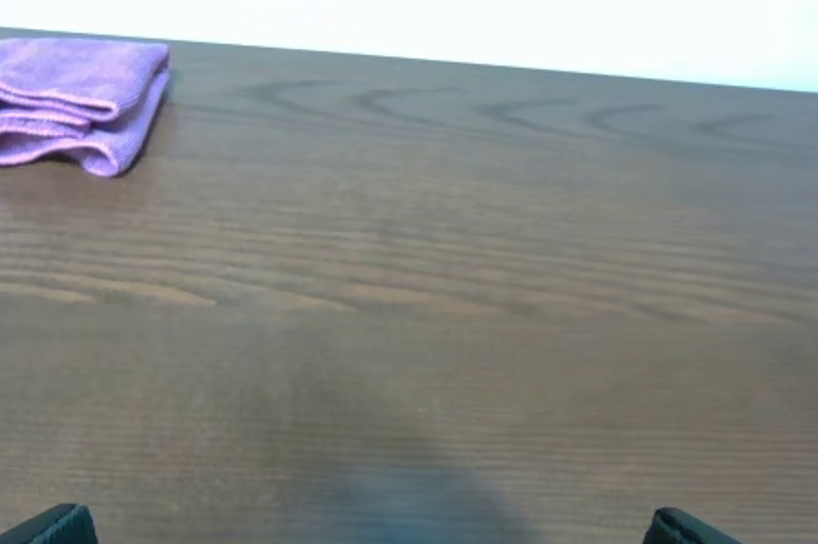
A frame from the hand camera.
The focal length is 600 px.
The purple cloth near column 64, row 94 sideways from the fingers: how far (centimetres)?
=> Left by 18.6 cm.
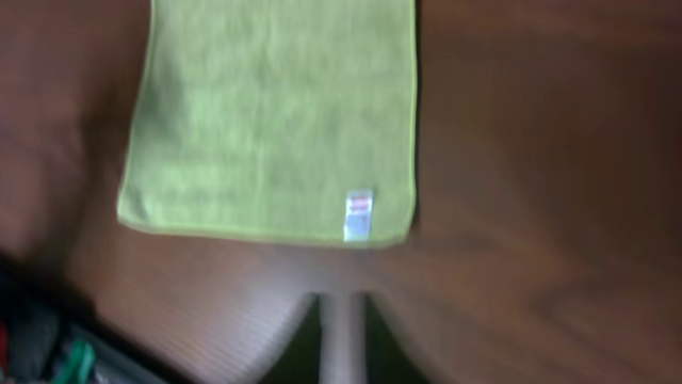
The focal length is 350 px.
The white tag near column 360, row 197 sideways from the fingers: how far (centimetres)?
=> Right by 1.8 cm.
